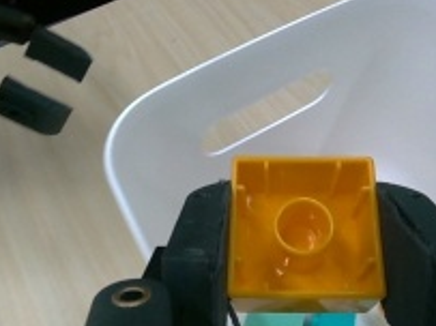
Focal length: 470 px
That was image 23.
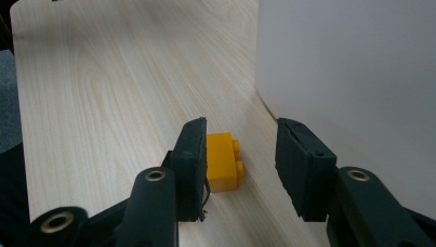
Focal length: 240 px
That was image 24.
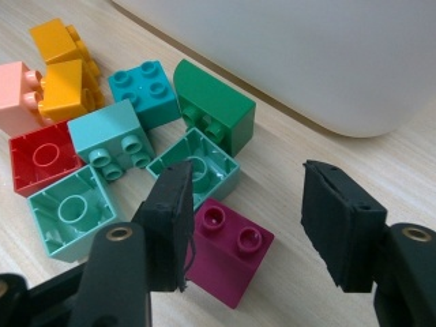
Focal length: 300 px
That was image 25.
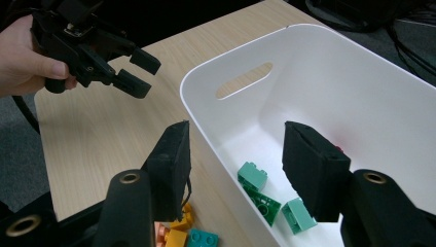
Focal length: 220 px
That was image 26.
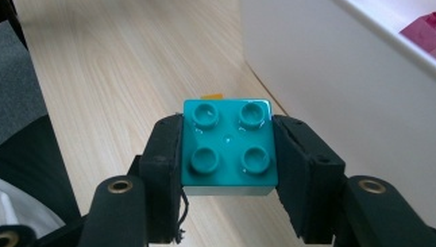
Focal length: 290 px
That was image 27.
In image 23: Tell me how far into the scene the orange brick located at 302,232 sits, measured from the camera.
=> ~3.9 inches.
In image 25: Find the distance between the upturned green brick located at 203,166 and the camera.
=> ~5.5 inches.
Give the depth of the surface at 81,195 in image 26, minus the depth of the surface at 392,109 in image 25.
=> 6.7 inches.
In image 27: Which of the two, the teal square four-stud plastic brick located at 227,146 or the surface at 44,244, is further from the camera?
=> The teal square four-stud plastic brick located at 227,146.
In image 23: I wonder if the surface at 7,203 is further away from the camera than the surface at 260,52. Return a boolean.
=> True
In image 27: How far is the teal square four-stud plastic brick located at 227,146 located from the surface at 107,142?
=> ~7.9 inches.
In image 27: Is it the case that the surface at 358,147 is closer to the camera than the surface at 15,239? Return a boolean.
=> False
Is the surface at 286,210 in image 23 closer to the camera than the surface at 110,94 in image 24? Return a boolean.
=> True
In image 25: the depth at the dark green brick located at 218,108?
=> ~5.5 inches.
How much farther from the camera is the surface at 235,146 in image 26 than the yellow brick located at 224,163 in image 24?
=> 7.0 inches.
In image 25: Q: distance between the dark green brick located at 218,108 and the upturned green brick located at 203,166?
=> ~1.1 inches.
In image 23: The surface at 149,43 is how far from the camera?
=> ~17.8 inches.
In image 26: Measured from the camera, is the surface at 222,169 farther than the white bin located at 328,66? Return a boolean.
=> False
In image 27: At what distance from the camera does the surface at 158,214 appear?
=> ~2.9 inches.
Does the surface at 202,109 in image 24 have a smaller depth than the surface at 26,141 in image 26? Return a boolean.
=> True
